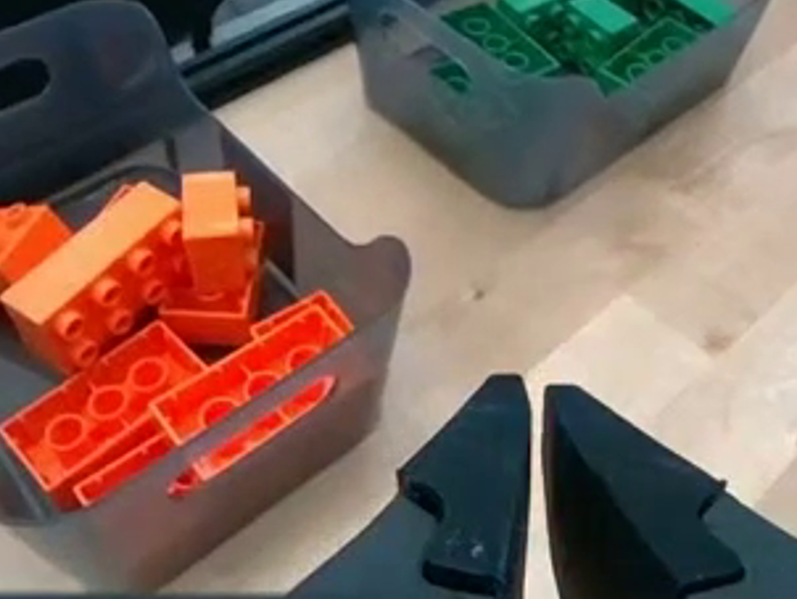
depth reading for the small orange block at pixel (217, 225): 30.0 centimetres.
the small orange block at pixel (217, 225) grasp width: 2.4 centimetres.
the small orange block at pixel (217, 225) maximum length: 4.3 centimetres.
